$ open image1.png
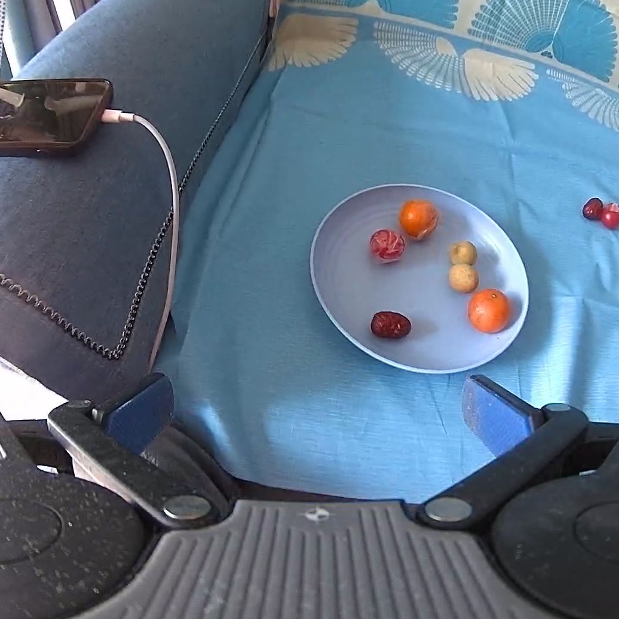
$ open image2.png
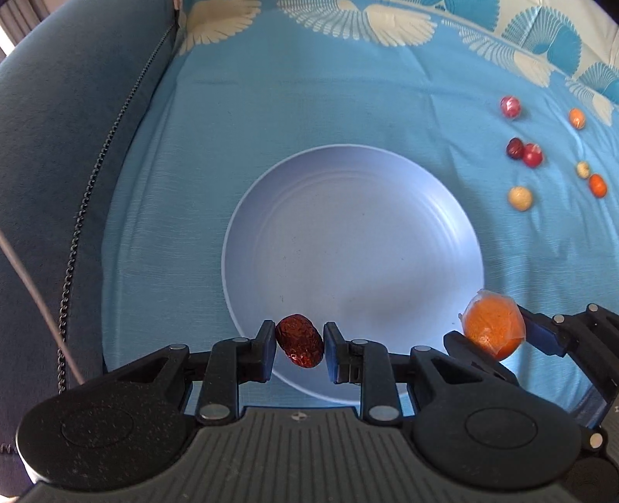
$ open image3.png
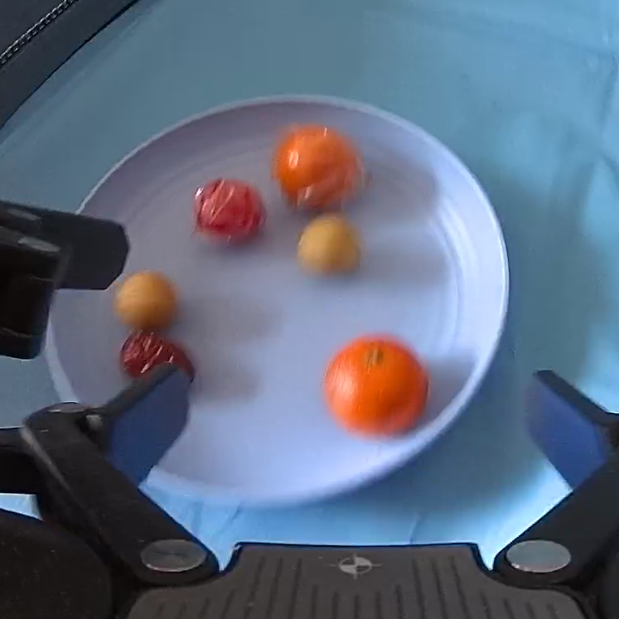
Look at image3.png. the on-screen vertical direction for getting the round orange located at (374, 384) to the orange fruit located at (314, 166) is up
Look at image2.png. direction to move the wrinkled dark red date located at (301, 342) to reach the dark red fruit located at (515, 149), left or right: right
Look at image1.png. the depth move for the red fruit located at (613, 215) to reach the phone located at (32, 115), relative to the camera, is closer
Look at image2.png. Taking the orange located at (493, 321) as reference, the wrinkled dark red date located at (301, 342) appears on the left side in the photo.
